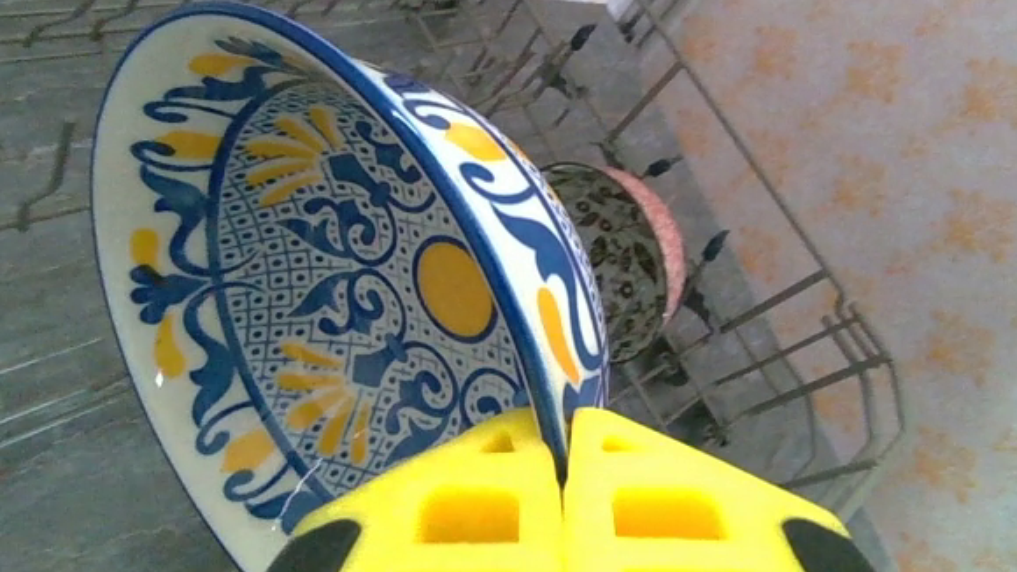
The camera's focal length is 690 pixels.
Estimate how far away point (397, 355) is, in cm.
16.1
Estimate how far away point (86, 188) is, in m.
0.363
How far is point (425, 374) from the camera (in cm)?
15.8
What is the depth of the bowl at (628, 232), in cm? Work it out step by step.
True size ~ 8.9 cm
Opposite edges: (599, 168), (658, 331)
Size in the image = sqrt((658 - 599)**2 + (331 - 168)**2) = 173 px
Depth = focal length * true size / size in the image = 690 * 8.9 / 173 = 35.5 cm
